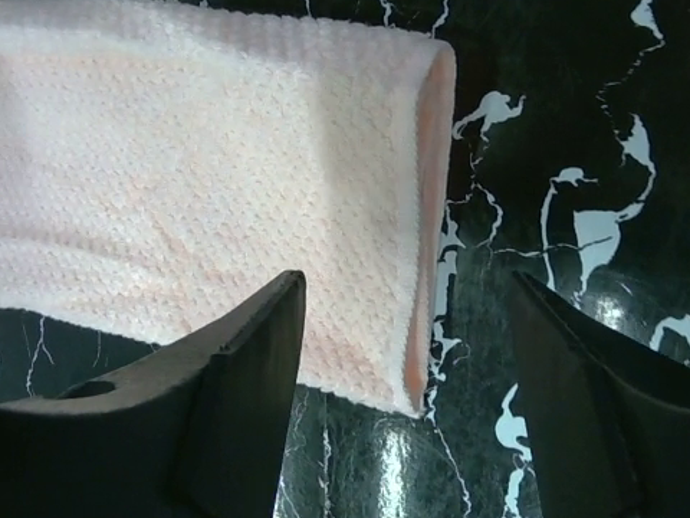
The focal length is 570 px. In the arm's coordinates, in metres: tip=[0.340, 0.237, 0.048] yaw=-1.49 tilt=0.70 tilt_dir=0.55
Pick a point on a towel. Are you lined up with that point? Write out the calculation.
Towel: pixel (154, 156)
Where the gripper would land, going straight down: (438, 252)
Error right in the image: about -0.101 m
Error up in the image: about 0.027 m
Image right, in the arm's axes = (cos(yaw), sin(yaw)) = (cos(-1.49), sin(-1.49)) = (0.081, -0.997)
Image up, in the arm's axes = (-sin(yaw), cos(yaw)) = (0.997, 0.081)
Move = error right * image right + error up * image up = -0.101 * (0.081, -0.997) + 0.027 * (0.997, 0.081) = (0.019, 0.103) m
Target = tip + move = (0.340, 0.237) + (0.019, 0.103) = (0.359, 0.340) m
Length of the move = sqrt(0.019^2 + 0.103^2) = 0.105 m
Lined up (within 0.02 m)? 0.105 >= 0.02, so no
